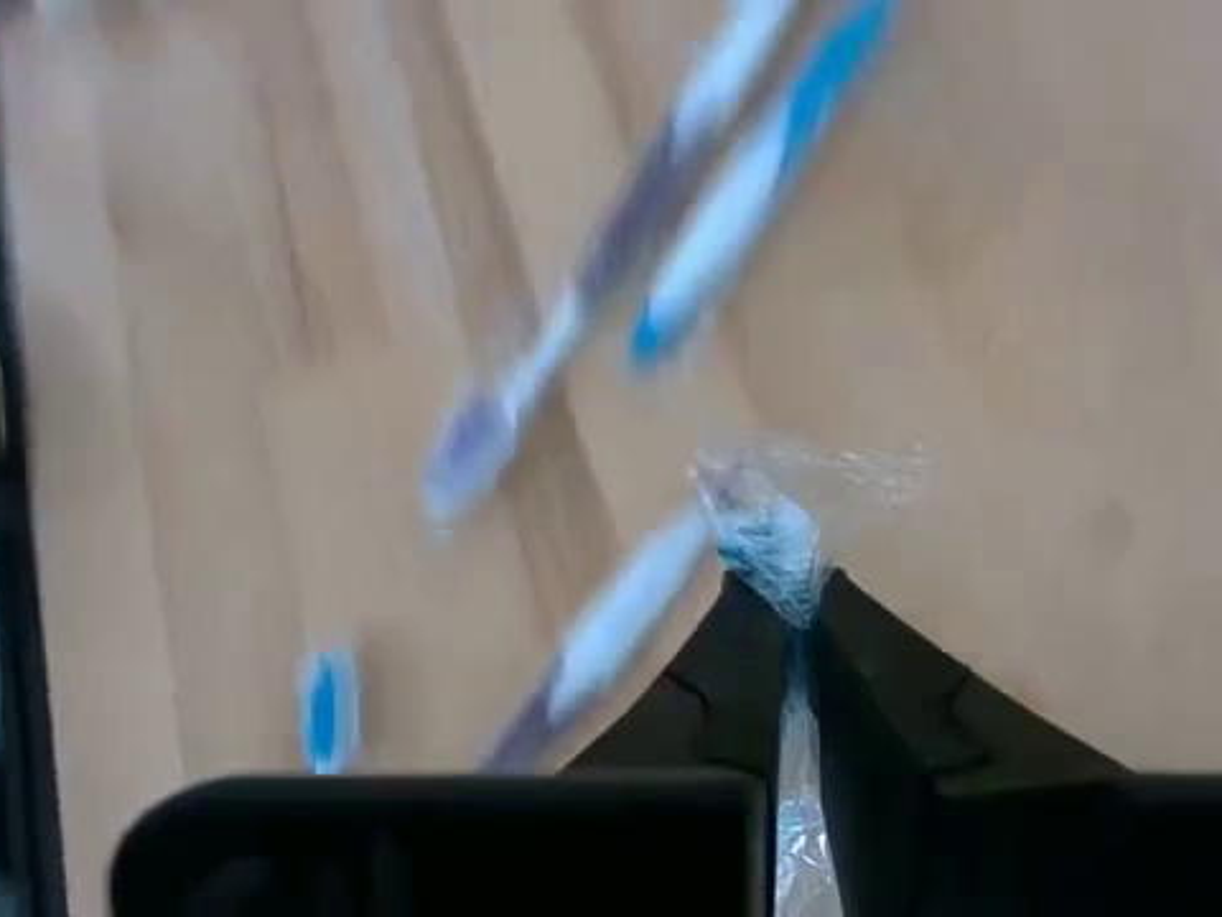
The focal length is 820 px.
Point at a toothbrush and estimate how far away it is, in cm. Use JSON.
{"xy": [729, 220], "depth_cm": 20.6}
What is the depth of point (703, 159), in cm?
21.6
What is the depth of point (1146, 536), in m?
0.170
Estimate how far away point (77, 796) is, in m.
0.231
